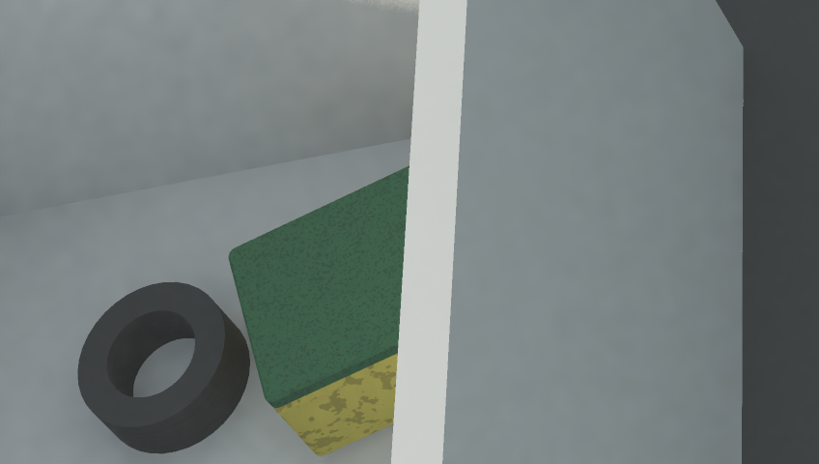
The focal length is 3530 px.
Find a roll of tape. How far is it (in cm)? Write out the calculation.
Location: (186, 397)
Edges: (106, 425), (221, 310)
Size in the image = √((221 - 106)² + (425 - 310)²) = 163 px
True size ≈ 5.2 cm
Depth = focal length · true size / size in the image = 3530 · 5.2 / 163 = 112.6 cm
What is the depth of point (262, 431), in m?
1.133
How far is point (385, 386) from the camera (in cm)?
109.5
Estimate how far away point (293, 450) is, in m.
1.124
